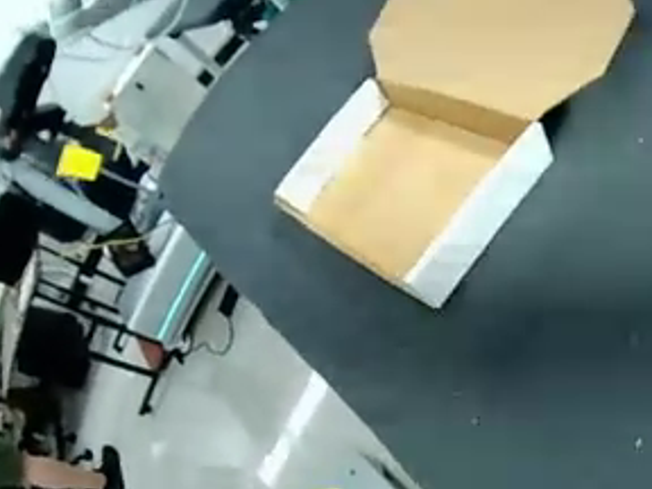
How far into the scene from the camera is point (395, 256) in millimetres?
366

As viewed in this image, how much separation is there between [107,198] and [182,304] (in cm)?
66.1

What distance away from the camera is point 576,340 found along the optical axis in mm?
248

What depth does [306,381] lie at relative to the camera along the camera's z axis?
1416 mm

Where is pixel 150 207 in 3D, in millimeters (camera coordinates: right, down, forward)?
(-777, -178, 1969)

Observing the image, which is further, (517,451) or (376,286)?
(376,286)

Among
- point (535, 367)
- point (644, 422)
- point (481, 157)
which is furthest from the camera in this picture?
point (481, 157)

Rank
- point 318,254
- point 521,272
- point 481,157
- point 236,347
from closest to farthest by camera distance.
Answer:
point 521,272 → point 481,157 → point 318,254 → point 236,347

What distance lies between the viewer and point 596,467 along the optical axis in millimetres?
207

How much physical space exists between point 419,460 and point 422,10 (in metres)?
0.381

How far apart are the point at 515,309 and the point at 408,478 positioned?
0.917 metres

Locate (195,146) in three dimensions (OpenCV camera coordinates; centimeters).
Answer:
(-22.6, -16.4, 76.6)

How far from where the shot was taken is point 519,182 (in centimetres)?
30.9

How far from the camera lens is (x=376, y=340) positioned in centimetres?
34.7

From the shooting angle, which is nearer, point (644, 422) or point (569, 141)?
point (644, 422)

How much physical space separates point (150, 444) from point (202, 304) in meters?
0.672

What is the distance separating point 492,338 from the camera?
0.285 m

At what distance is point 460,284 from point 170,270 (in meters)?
1.608

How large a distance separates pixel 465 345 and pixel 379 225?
0.444 ft

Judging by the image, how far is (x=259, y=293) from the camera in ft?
1.534

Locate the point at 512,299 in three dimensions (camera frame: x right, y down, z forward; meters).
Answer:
(0.120, 0.035, 0.288)

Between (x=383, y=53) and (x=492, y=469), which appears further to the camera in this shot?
(x=383, y=53)

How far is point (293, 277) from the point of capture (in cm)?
44.1
